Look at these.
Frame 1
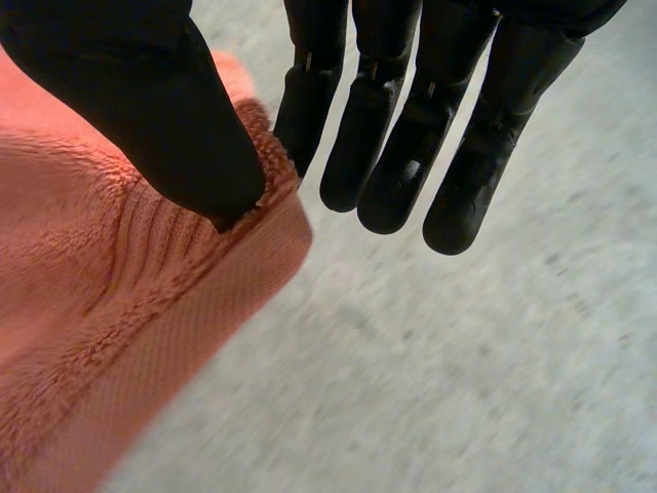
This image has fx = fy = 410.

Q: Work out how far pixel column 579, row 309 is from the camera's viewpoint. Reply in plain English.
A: Pixel column 579, row 309 is at a depth of 575 millimeters.
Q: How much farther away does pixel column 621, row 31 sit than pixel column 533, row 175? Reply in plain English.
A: The extra depth of pixel column 621, row 31 over pixel column 533, row 175 is 154 millimeters.
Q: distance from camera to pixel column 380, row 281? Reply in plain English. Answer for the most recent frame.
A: Seen from the camera, pixel column 380, row 281 lies at a depth of 551 millimeters.
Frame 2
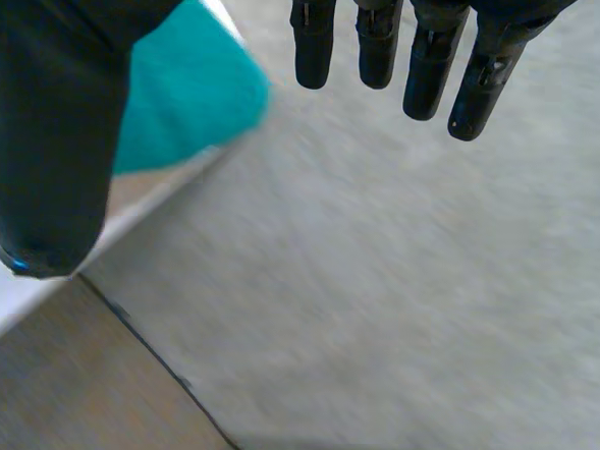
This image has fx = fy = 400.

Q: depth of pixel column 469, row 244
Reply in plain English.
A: The distance from the camera to pixel column 469, row 244 is 639 millimeters.
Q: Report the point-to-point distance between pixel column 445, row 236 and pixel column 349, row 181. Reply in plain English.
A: The segment joining pixel column 445, row 236 and pixel column 349, row 181 has a length of 177 millimeters.
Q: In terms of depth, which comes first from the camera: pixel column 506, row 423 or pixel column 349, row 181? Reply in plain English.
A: Of pixel column 349, row 181 and pixel column 506, row 423, the one nearer the lens is pixel column 349, row 181.
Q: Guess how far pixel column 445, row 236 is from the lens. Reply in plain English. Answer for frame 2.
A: Looking through the camera, pixel column 445, row 236 is about 644 millimeters away.
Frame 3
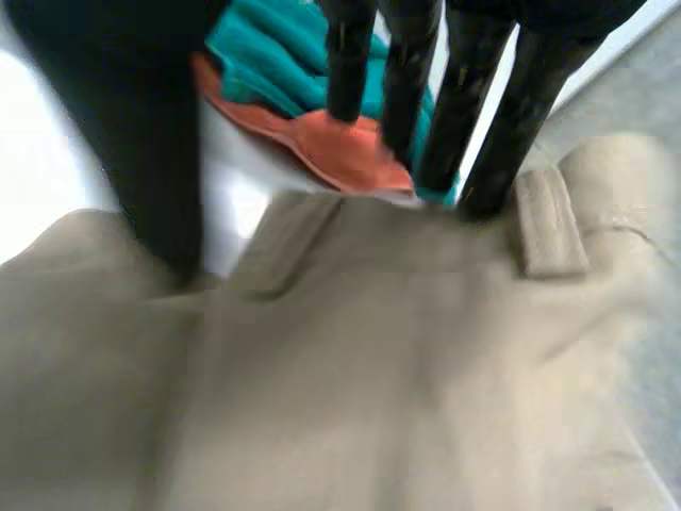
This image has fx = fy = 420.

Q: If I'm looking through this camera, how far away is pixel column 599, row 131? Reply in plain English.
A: The depth at pixel column 599, row 131 is 684 millimeters.
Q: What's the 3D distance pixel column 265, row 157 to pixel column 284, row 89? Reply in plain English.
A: Measured point to point, pixel column 265, row 157 and pixel column 284, row 89 are 84 millimeters apart.
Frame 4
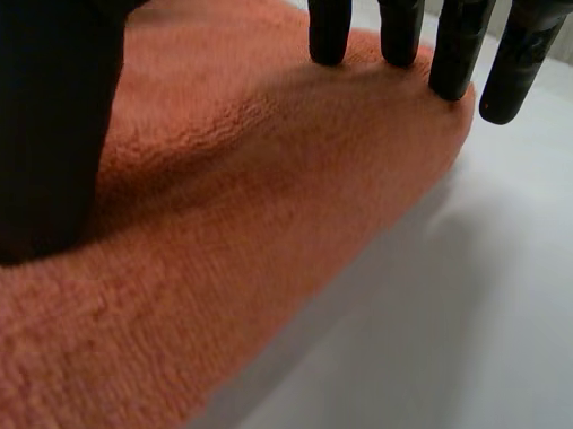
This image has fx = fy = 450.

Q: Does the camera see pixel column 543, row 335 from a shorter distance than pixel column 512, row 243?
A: Yes
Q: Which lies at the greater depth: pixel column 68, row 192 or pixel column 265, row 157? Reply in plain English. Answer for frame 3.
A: Comparing pixel column 265, row 157 and pixel column 68, row 192, the more distant object is pixel column 265, row 157.
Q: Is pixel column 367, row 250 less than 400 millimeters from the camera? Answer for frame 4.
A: Yes
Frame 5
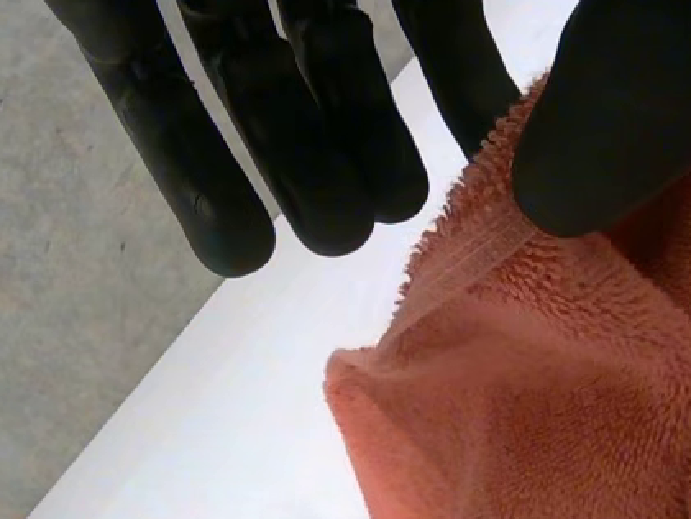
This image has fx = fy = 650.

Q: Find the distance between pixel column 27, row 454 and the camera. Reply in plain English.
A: In this image, the depth of pixel column 27, row 454 is roughly 648 millimeters.
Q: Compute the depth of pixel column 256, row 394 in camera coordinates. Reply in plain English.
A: Pixel column 256, row 394 is at a depth of 439 millimeters.
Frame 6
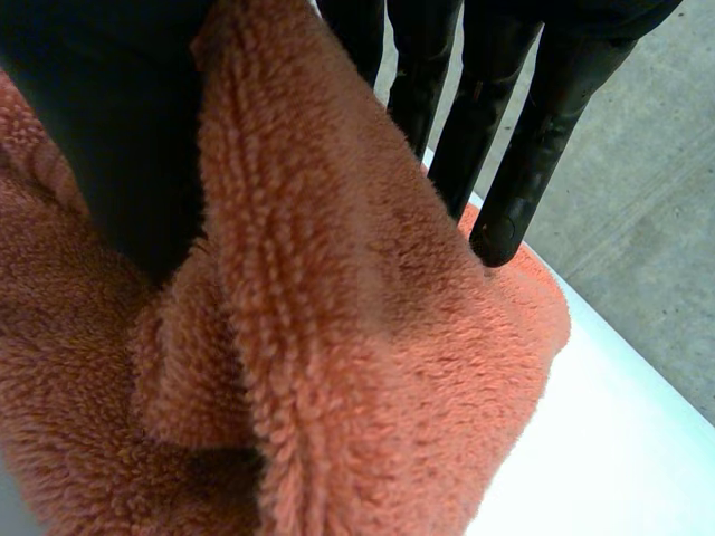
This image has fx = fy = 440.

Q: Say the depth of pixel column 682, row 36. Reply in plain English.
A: Looking through the camera, pixel column 682, row 36 is about 522 millimeters away.
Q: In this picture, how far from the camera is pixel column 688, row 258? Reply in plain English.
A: The distance from the camera to pixel column 688, row 258 is 513 millimeters.
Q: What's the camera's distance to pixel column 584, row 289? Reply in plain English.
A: Pixel column 584, row 289 has a depth from the camera of 578 millimeters.
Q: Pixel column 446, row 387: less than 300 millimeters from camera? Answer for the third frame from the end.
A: Yes
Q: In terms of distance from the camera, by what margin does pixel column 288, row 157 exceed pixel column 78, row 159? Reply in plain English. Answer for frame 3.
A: The range offset of pixel column 288, row 157 beyond pixel column 78, row 159 is 131 millimeters.
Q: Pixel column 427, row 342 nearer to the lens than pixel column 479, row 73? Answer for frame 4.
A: Yes
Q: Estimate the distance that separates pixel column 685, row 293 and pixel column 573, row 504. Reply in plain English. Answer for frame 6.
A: Pixel column 573, row 504 lies at a distance from pixel column 685, row 293 of about 458 millimeters.
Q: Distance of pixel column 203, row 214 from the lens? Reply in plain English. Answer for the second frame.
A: By my estimate, pixel column 203, row 214 is 757 millimeters from the camera.
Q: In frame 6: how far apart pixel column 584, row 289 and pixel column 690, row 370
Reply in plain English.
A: Going straight from pixel column 584, row 289 to pixel column 690, row 370 covers 144 millimeters.
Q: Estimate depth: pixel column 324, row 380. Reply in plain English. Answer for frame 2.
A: Seen from the camera, pixel column 324, row 380 lies at a depth of 897 millimeters.
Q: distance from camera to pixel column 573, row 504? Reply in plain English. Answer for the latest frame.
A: The camera sees pixel column 573, row 504 at a depth of 176 millimeters.
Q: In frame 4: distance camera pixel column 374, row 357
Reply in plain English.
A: The depth of pixel column 374, row 357 is 127 millimeters.
